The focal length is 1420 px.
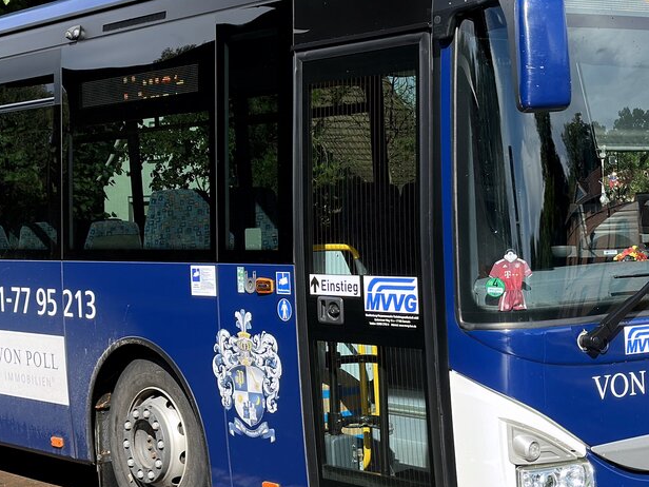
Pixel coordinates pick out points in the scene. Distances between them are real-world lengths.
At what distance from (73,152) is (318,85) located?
2.49 metres

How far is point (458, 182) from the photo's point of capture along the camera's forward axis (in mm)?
6159

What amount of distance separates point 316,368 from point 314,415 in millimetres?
238

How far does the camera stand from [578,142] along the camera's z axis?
20.5 feet

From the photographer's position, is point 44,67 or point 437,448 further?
point 44,67

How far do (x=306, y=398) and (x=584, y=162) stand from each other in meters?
1.81

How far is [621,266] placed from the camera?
6.34 m

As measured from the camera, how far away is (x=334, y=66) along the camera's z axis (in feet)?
22.6

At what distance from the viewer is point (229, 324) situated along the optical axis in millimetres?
7524

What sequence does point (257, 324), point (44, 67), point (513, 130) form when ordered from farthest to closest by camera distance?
point (44, 67)
point (257, 324)
point (513, 130)

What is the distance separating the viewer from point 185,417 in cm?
800

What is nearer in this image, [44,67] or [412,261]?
[412,261]

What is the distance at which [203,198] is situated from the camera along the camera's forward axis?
7.76 m

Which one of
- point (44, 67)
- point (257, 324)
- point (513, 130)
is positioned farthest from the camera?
point (44, 67)

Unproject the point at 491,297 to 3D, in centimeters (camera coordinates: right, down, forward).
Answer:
(71, 23, 610)

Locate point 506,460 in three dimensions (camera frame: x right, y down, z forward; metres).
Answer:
(0.76, 0.91, 6.02)

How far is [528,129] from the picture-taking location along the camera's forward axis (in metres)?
6.16

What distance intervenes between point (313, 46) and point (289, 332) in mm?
1423

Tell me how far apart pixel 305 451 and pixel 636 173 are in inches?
82.9

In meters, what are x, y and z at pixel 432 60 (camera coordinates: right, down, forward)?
(0.48, -0.81, 6.31)

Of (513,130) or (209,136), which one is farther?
(209,136)

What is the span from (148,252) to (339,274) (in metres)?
1.78

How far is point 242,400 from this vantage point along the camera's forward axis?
24.5ft
